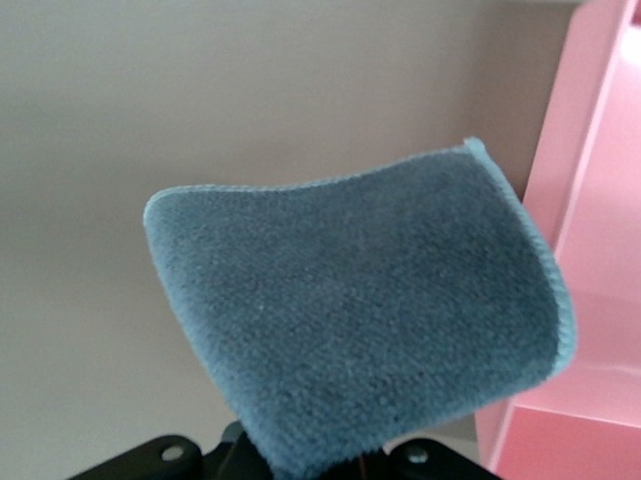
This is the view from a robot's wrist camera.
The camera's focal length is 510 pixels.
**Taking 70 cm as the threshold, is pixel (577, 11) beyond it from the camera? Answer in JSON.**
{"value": false}

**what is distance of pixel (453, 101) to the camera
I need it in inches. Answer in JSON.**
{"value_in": 13.3}

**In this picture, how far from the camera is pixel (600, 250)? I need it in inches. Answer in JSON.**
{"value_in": 14.1}

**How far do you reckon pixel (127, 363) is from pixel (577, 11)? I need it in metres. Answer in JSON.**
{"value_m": 0.426}

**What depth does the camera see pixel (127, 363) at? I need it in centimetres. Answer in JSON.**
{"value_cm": 43.4}

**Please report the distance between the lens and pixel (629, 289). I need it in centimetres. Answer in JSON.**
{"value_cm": 36.5}

